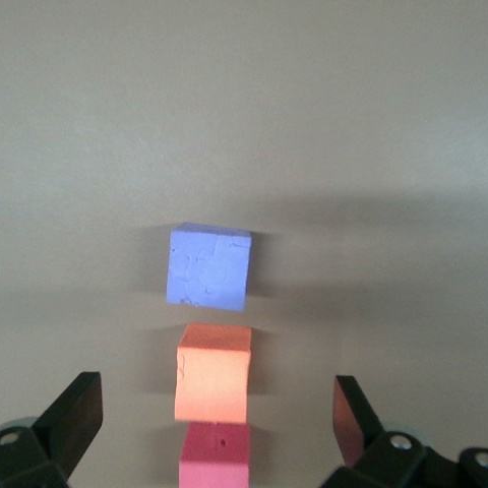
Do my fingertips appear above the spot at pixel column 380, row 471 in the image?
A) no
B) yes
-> B)
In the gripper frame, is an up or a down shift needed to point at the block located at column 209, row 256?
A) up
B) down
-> A)
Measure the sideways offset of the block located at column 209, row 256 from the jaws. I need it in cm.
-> Left: 1.5cm.
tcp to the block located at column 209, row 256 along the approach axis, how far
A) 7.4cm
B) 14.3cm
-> B)
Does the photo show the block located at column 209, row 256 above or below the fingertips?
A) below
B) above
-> B)
